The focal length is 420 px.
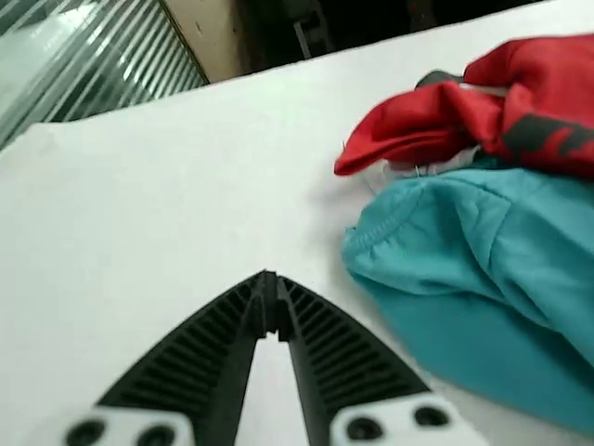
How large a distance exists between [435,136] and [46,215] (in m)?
0.391

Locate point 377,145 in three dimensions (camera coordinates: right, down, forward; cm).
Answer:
(5.1, -4.9, 26.8)

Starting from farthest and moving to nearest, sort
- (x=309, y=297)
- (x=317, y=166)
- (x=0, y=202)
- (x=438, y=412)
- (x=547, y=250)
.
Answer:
(x=0, y=202) → (x=317, y=166) → (x=547, y=250) → (x=309, y=297) → (x=438, y=412)

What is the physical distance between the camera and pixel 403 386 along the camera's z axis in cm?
8.4

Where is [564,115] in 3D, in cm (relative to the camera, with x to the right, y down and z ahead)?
(13.5, -5.4, 21.2)

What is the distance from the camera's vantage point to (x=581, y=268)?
165mm

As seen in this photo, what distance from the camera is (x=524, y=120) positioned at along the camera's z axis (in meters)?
0.204

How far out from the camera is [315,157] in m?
0.368

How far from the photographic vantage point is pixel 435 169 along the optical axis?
0.852 ft

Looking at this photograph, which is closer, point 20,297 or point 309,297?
point 309,297

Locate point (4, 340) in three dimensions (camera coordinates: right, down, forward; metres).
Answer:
(-0.232, 0.093, 0.332)

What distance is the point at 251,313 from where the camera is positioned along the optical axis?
0.115m

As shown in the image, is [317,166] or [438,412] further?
[317,166]

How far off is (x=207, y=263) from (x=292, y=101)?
0.205m

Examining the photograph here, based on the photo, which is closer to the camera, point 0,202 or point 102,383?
point 102,383

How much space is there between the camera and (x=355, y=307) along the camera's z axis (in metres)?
0.262

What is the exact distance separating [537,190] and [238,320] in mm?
150

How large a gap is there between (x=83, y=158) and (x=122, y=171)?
8.2 centimetres

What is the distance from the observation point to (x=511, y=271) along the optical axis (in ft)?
0.587

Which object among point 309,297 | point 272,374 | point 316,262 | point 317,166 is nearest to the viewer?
point 309,297

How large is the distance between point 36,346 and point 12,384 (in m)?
0.030

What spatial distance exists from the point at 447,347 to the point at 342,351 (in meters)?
0.147

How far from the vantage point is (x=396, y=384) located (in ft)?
0.276
